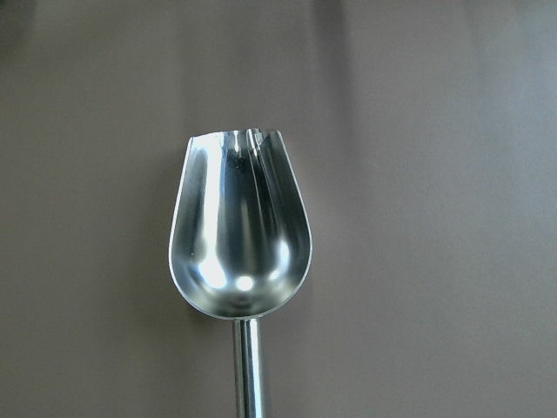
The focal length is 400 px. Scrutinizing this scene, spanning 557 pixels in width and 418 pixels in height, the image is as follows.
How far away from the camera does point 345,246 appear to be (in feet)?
1.016

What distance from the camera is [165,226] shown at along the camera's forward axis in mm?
319

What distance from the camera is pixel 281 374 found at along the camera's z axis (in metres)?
0.300

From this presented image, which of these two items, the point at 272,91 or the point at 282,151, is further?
the point at 272,91

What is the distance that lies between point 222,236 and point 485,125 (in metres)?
0.221

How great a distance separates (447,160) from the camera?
1.027 feet

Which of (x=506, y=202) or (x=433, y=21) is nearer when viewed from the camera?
(x=506, y=202)

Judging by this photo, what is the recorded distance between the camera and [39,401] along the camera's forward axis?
1.008 ft

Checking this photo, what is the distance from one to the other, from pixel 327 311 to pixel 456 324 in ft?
0.312

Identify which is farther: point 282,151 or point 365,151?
point 365,151

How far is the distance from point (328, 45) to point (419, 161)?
120mm

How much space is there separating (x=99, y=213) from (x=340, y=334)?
0.212 m

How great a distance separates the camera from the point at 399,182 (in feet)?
1.027

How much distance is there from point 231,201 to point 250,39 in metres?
0.140

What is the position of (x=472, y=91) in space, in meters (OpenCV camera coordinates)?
(0.153, -0.092, 0.319)

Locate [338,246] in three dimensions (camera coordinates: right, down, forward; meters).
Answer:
(0.046, 0.029, 0.310)

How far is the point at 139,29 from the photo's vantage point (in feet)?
1.121

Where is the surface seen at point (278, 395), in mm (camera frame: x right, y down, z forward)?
(-1, 139, 298)

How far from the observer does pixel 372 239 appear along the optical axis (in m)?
0.309

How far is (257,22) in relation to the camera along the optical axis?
13.24 inches

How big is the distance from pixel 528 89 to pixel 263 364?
0.975 ft
